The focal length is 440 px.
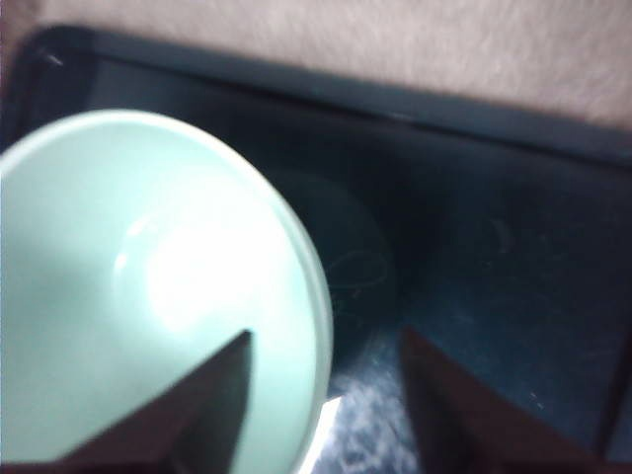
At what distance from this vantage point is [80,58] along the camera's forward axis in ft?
0.603

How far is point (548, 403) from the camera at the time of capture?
5.37 inches

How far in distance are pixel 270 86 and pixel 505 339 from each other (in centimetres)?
11.6

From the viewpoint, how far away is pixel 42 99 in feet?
0.621

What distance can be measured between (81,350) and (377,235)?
0.377 feet

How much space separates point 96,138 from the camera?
4.83 inches

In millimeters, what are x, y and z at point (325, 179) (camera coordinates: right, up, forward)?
(0, 20, 156)

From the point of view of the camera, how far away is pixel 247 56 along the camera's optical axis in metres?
0.166

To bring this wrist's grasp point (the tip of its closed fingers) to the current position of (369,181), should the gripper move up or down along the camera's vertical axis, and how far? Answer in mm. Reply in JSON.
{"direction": "up", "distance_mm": 48}

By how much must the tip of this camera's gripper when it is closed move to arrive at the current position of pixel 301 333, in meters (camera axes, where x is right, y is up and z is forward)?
(-0.009, -0.004, 0.029)

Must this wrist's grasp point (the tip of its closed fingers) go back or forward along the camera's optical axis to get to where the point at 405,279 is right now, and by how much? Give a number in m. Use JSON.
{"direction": "forward", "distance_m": 0.025}

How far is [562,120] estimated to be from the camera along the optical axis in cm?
13.3

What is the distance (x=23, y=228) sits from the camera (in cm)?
14.2

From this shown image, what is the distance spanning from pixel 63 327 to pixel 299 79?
0.398ft

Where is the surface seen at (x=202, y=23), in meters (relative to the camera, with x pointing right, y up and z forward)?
(-0.046, 0.082, 0.172)

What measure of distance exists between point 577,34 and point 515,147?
0.039m

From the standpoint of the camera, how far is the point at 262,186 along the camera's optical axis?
0.343ft

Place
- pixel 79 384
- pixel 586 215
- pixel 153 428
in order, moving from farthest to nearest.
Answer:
pixel 79 384 → pixel 586 215 → pixel 153 428

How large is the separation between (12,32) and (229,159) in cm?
16.6

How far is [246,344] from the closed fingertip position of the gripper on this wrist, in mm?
23

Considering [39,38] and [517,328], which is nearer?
[517,328]

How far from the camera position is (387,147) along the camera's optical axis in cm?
15.0

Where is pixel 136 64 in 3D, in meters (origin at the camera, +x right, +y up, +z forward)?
(-0.074, 0.068, 0.176)

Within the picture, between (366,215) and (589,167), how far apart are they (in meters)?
0.068

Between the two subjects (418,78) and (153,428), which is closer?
(153,428)

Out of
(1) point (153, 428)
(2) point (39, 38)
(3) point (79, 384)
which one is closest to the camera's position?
(1) point (153, 428)

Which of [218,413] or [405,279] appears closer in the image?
[218,413]
